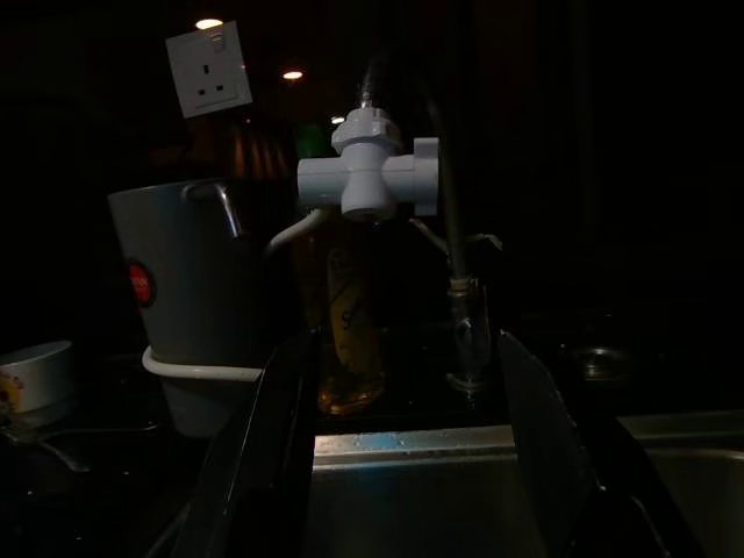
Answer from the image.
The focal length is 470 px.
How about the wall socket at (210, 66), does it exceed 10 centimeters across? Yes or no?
no
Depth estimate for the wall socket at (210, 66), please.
The camera is 50.0 centimeters from the wall socket at (210, 66).
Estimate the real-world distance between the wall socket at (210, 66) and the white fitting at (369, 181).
Roughly 33.3 centimeters.
